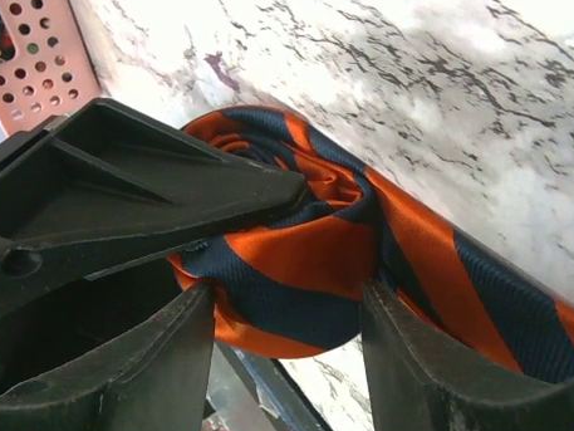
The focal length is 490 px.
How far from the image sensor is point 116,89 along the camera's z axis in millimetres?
387

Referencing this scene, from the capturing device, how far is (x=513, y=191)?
104 millimetres

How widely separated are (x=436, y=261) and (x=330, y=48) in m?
0.065

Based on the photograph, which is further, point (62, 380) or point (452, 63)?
point (452, 63)

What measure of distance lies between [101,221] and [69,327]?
0.174 ft

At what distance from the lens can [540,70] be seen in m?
0.087

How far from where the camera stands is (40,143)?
0.155 m

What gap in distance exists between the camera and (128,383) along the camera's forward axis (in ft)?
0.248

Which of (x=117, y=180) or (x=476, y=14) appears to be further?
(x=117, y=180)

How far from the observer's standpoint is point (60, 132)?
0.160 meters

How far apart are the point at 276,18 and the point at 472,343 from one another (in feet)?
0.366

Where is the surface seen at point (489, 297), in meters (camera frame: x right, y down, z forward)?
(0.050, 0.020, 0.119)

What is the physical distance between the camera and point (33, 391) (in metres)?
0.071

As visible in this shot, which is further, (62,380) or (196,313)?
(196,313)

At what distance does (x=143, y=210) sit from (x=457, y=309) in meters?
0.095

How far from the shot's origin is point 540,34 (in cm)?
8.4

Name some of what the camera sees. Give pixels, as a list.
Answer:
- rolled orange-and-navy tie [491, 297]

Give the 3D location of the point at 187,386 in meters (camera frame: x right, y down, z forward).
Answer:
(-0.022, 0.037, 0.108)
